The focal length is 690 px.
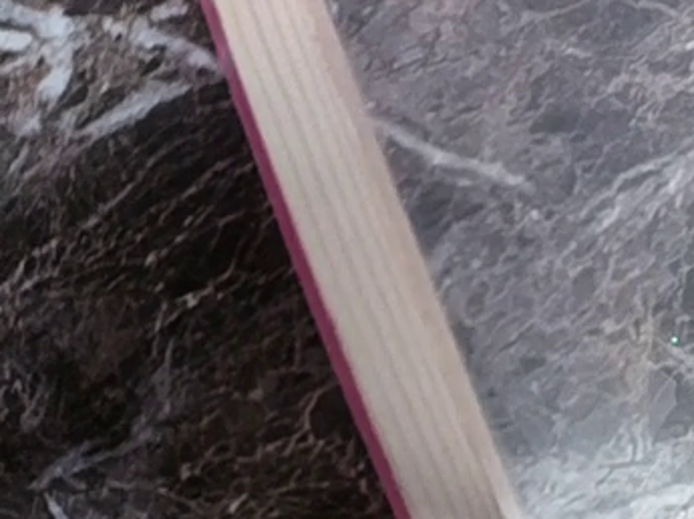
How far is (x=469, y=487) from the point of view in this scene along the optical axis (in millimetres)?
121

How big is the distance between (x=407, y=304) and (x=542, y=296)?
0.027 m

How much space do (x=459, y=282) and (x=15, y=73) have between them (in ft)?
0.302

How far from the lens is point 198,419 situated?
0.117 meters

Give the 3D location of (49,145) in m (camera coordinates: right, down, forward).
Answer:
(-0.054, -0.020, 0.116)

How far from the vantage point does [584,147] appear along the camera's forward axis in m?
0.133

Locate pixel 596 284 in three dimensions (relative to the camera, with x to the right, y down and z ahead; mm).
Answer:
(49, 5, 131)

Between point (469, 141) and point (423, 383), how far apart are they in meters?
0.046

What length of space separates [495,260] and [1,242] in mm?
91

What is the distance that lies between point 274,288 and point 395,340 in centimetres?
2.3

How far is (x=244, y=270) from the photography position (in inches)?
4.74

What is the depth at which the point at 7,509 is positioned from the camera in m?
0.110

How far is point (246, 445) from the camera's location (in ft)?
0.387

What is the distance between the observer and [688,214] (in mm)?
136

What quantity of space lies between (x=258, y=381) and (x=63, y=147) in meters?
0.055

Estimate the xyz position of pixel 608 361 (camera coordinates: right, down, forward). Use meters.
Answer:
(0.052, 0.020, 0.130)

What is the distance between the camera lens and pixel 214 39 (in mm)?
122

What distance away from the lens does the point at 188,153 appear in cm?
12.0
